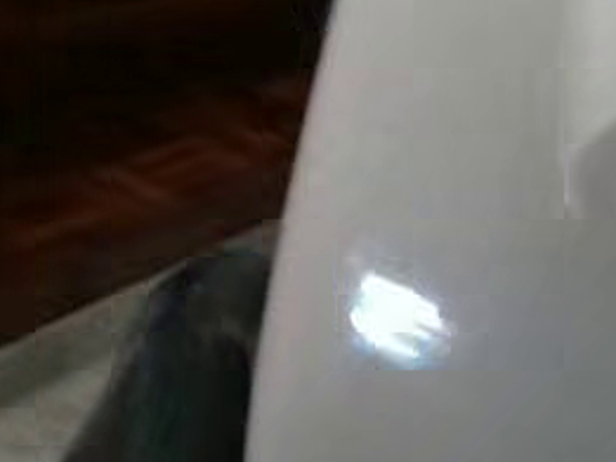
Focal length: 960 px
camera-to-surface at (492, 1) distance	0.066 m
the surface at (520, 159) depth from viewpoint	0.066 m
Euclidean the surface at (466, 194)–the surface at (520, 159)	0.005 m
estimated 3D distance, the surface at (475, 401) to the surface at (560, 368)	0.007 m
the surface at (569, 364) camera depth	0.067 m
